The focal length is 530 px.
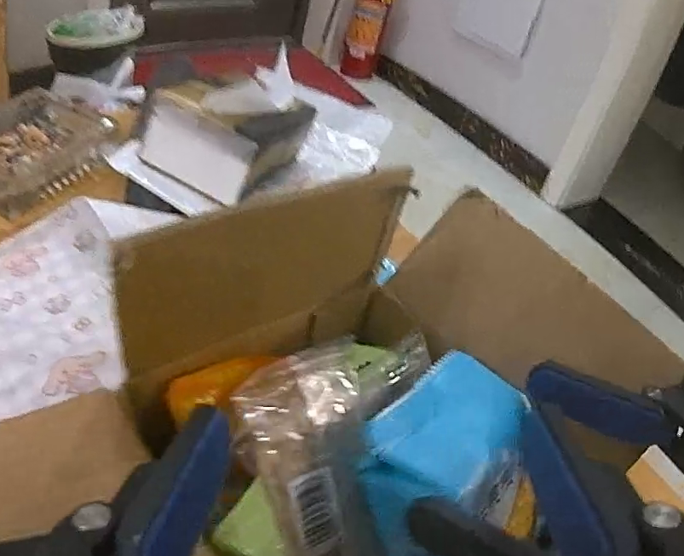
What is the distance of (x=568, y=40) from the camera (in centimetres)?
137.1

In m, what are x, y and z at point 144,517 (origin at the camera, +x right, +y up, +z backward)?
(-0.035, -0.042, -0.080)

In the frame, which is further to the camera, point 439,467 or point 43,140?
point 43,140

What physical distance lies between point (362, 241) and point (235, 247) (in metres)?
0.069

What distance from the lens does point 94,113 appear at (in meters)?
0.483

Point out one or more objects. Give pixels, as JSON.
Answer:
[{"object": "clear barcoded packet", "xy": [315, 464]}]

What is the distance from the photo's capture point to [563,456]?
0.306 feet

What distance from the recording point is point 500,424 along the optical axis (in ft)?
0.603

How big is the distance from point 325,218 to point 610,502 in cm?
15.3

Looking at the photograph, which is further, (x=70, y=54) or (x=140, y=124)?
(x=70, y=54)

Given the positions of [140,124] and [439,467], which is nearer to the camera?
[439,467]

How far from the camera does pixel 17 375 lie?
30.2 centimetres

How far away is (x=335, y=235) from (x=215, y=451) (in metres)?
0.123

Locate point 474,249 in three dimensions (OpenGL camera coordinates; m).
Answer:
(0.064, 0.014, -0.246)

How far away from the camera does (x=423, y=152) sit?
169.1 centimetres

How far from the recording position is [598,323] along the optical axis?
21.3 cm

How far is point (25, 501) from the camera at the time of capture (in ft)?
0.461

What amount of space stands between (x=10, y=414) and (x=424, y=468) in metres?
0.271
